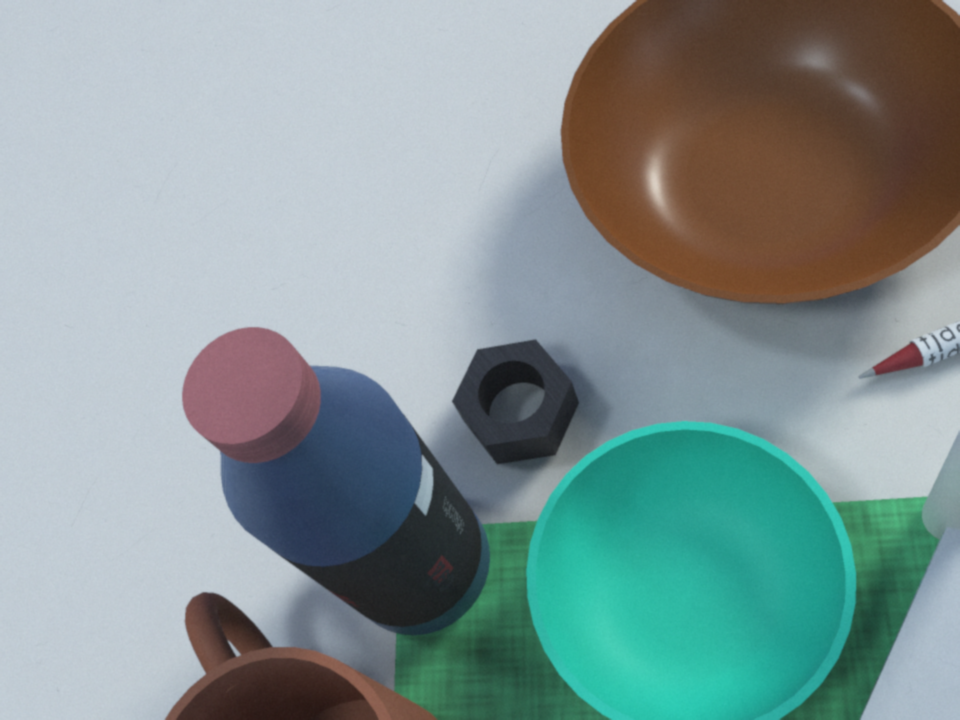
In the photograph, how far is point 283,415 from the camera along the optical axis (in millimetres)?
254

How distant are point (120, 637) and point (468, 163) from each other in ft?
0.77

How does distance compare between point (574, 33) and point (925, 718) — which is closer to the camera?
point (925, 718)

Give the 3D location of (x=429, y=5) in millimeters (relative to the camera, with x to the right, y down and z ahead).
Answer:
(-23, -165, 515)

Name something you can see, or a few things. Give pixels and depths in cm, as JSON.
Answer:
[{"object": "bottle", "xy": [337, 481], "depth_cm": 28.0}, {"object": "bowl", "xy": [691, 577], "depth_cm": 37.5}]

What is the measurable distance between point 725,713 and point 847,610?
0.162ft

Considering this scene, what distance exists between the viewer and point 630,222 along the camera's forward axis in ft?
1.38

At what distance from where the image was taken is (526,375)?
41.6cm

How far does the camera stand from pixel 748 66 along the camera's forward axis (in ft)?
1.48

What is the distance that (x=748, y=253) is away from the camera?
1.384ft

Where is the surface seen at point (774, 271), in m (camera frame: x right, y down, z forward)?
(0.110, -0.033, 0.412)

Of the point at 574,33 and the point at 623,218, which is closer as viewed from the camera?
the point at 623,218

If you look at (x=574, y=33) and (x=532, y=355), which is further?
(x=574, y=33)

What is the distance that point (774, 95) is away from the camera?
44.9 centimetres

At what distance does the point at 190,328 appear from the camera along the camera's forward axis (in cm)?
46.7

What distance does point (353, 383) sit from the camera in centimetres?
29.5

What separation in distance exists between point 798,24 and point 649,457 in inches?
7.59

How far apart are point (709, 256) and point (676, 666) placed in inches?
6.03
